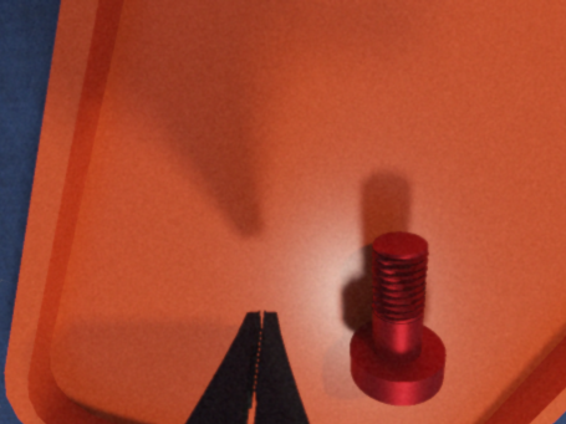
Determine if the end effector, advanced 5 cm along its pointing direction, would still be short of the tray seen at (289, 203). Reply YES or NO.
NO
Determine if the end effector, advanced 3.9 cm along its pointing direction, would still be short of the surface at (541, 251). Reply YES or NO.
NO
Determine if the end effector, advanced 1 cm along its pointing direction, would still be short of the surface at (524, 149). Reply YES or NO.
YES
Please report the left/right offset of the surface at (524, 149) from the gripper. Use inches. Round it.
3 in to the right to line up with the surface at (524, 149).
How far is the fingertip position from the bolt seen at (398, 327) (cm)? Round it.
I'd put it at 4 cm.
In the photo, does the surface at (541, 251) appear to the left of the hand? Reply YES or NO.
NO
